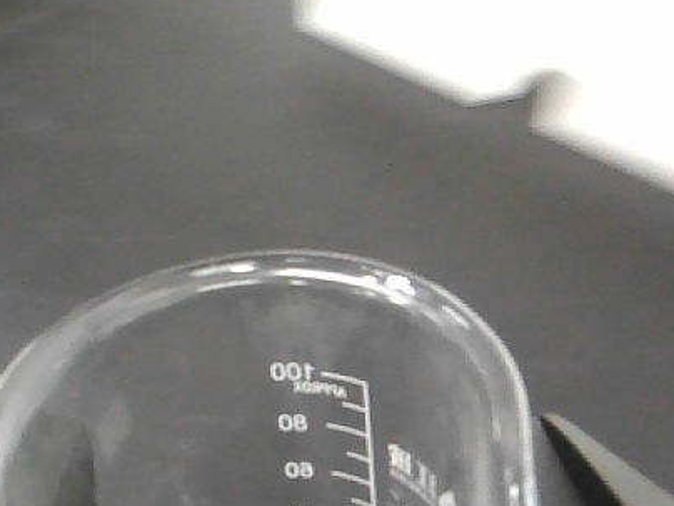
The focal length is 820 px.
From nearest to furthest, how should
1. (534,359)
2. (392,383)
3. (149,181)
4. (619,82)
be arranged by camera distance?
(392,383)
(534,359)
(619,82)
(149,181)

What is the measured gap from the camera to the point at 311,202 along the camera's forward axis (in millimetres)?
393

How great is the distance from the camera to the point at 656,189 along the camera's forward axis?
15.82 inches

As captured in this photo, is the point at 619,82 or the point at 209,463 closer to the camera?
the point at 209,463

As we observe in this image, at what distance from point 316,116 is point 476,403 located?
1.155ft

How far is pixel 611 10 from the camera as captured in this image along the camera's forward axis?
0.367m

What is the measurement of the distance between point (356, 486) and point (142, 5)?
0.459m

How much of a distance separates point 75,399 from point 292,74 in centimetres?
38.4

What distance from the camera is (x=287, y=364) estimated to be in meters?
0.126

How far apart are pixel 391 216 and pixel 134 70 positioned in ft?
0.615

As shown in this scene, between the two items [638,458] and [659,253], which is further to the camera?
[659,253]

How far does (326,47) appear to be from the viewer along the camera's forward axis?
0.489 metres

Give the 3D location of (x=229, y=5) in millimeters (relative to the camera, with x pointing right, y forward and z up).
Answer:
(-69, 525, 158)

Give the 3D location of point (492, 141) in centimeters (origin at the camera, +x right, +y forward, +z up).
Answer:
(7.9, 42.8, 5.7)

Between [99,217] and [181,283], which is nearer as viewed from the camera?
[181,283]

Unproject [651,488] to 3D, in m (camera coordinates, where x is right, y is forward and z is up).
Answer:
(0.034, 0.092, -0.025)

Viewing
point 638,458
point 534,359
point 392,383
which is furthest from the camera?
point 534,359

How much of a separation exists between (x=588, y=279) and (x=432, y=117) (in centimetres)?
12.8

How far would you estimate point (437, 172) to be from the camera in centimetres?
41.0

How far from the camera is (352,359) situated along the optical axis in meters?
0.122

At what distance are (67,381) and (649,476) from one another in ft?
0.811

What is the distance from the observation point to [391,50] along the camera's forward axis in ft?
1.503

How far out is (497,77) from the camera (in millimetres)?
415
